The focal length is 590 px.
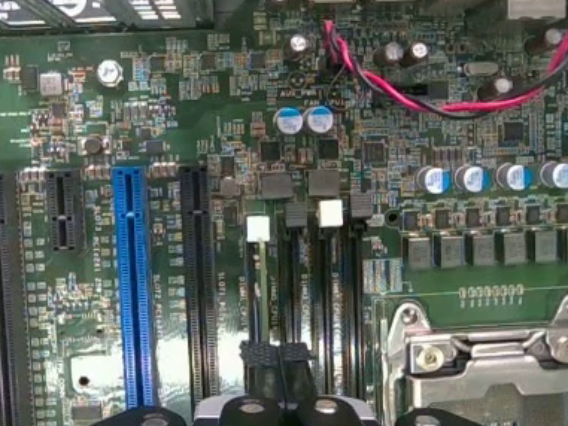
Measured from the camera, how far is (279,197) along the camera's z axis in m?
0.18

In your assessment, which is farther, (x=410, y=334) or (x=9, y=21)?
(x=410, y=334)

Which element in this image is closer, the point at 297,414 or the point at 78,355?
the point at 297,414

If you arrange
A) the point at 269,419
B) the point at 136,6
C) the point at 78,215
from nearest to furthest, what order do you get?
the point at 269,419, the point at 136,6, the point at 78,215

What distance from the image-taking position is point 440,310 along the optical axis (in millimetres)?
201

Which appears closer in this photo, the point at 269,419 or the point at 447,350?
the point at 269,419

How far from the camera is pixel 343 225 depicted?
18.6cm

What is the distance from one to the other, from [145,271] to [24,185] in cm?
4.8

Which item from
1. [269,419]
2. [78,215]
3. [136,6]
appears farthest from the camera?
[78,215]

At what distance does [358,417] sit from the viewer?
0.11 meters

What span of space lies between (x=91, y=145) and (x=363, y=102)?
0.09m

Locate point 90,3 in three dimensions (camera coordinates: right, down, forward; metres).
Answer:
(-0.051, -0.055, 0.149)

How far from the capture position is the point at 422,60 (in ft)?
0.59

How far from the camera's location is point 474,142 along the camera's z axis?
0.20 metres

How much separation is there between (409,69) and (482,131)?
3.2 cm

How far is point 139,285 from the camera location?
0.18m

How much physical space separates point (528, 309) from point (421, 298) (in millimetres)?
37

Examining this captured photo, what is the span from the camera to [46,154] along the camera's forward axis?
18.2 cm

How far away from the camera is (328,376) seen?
0.647 ft

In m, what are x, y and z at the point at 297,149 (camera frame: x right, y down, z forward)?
(0.004, -0.021, 0.190)

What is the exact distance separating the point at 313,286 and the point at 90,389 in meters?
0.08

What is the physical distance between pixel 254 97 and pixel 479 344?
0.11 m

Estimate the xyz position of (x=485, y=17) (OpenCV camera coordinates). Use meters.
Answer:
(0.060, -0.059, 0.174)
